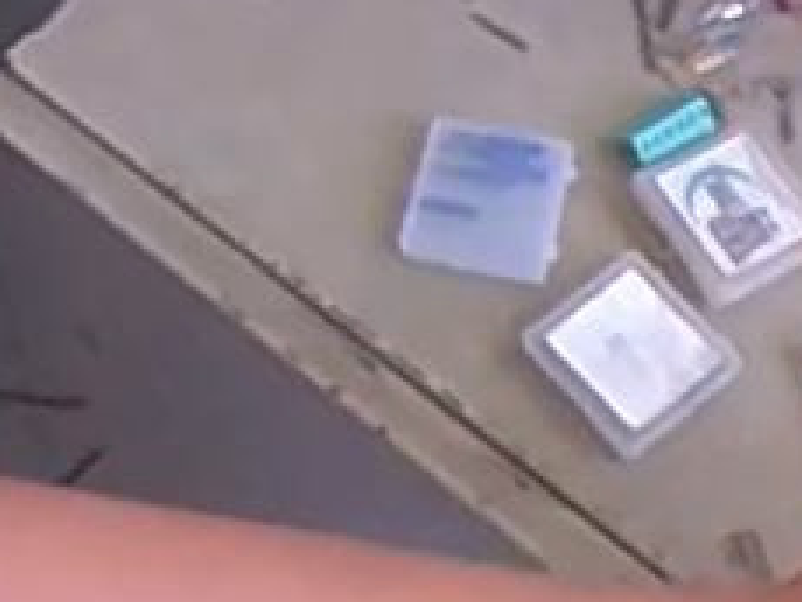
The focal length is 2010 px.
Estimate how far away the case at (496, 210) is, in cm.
69.4
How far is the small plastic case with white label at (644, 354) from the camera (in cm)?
66.2
